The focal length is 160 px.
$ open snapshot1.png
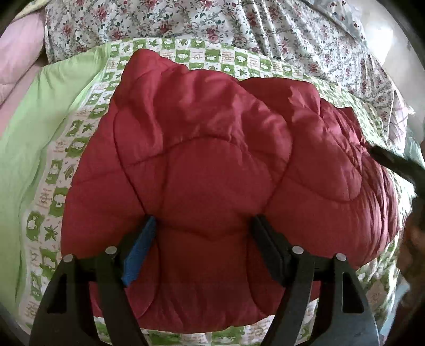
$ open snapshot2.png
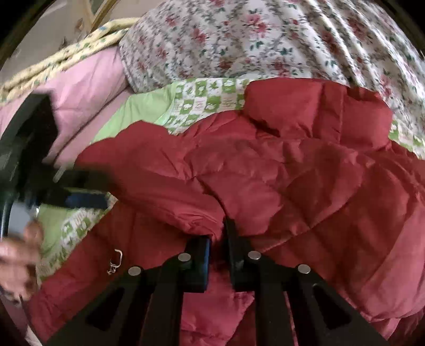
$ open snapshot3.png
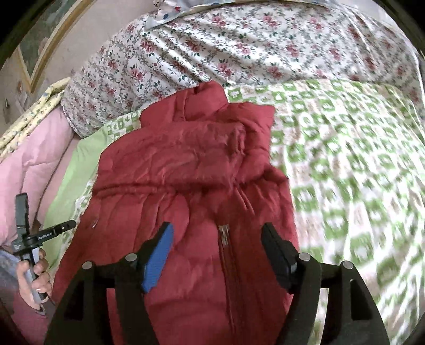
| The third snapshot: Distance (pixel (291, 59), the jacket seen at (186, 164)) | 42.4cm. |
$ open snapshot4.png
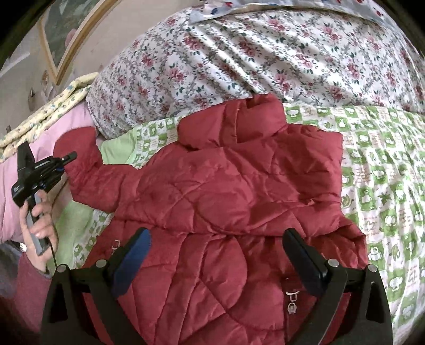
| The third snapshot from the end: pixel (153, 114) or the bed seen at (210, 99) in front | The bed seen at (210, 99). |
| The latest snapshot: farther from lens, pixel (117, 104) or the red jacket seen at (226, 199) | Pixel (117, 104). |
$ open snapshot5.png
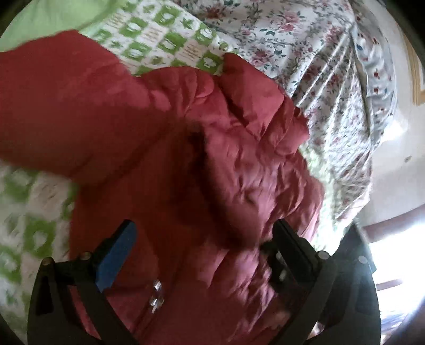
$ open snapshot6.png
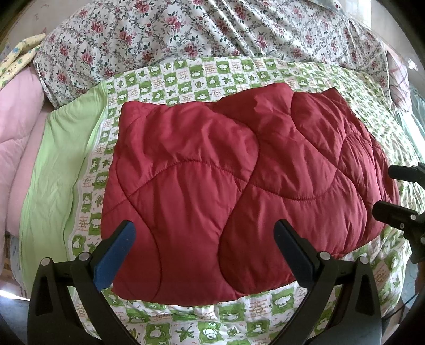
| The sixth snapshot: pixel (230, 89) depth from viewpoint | 40.5cm. |
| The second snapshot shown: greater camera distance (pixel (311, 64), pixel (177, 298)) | Pixel (311, 64). |
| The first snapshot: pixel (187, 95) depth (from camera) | 14.2cm. |
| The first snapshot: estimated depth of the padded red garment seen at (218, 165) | 12.1cm. |
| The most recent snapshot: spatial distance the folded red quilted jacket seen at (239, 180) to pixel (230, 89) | 33.6cm. |
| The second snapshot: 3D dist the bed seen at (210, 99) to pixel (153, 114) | 20.4cm. |
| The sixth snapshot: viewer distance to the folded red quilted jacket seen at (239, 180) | 17.3cm. |
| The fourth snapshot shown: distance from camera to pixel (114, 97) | 46.7cm. |
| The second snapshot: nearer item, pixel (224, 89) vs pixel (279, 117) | Pixel (279, 117). |
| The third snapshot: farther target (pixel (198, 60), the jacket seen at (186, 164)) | Pixel (198, 60). |
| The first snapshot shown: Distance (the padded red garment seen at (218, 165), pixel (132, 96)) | 10.6cm. |
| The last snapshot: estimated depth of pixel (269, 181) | 16.5cm. |
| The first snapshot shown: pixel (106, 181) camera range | 10.9cm. |
